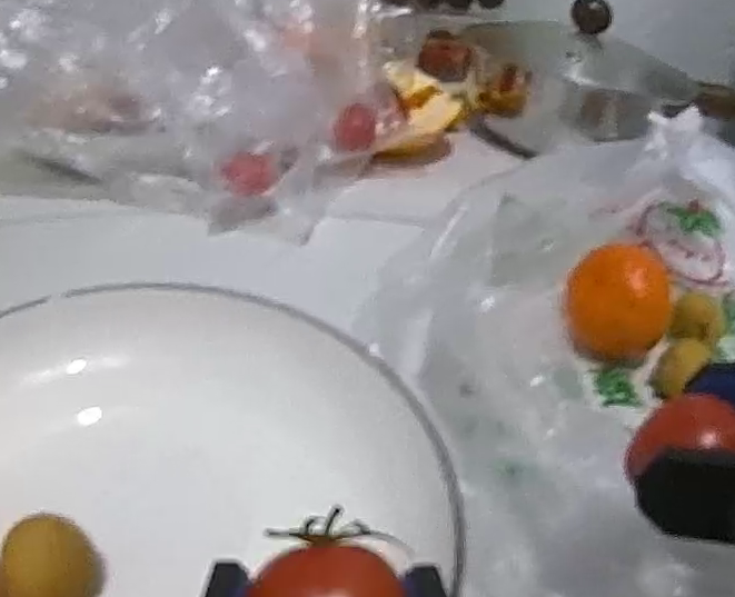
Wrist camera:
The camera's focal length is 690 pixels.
depth of the spot at pixel <712, 415>
Use m.
Answer:
0.12
Quick one: depth of the spot at pixel <125, 197>, in m?
Answer:
0.33
closest to cam between the white plate at pixel <148, 389> and the spot at pixel <309, 299>?
Answer:
white plate at pixel <148, 389>
